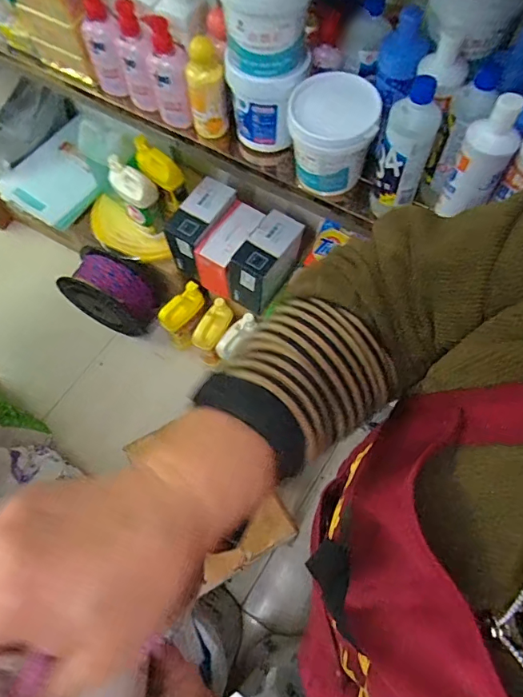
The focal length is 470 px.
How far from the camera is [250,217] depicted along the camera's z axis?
1.212 meters

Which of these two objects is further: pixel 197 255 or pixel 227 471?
pixel 197 255

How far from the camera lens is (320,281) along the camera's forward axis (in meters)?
0.308

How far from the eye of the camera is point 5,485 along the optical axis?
1081mm

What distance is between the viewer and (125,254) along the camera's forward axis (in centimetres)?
132.4

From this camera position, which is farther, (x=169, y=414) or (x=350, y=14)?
(x=169, y=414)

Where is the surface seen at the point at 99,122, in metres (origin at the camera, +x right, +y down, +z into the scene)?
(-0.422, -0.589, 1.227)

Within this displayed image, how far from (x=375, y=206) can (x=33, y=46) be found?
2.266 ft

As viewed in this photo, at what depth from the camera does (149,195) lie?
116.2 centimetres

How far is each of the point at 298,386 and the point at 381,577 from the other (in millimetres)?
111

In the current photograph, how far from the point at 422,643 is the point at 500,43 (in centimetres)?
69.7

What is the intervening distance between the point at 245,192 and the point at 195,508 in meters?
1.069

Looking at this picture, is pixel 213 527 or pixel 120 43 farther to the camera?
pixel 120 43

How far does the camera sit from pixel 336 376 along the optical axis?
0.920ft

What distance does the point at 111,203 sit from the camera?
1.370 meters

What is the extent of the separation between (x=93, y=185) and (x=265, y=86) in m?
0.864

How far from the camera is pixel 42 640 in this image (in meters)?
0.187

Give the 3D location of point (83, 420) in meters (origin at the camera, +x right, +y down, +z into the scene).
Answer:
(-0.560, 0.228, 1.482)

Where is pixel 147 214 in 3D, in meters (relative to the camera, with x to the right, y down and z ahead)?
(-0.290, -0.341, 1.198)

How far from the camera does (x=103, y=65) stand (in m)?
0.806

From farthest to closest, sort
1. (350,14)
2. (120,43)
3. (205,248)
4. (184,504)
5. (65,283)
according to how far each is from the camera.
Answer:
(65,283), (205,248), (120,43), (350,14), (184,504)

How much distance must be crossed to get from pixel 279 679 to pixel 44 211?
1315 mm

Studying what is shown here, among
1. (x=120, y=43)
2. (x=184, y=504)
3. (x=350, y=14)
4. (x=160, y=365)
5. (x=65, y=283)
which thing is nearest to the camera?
(x=184, y=504)
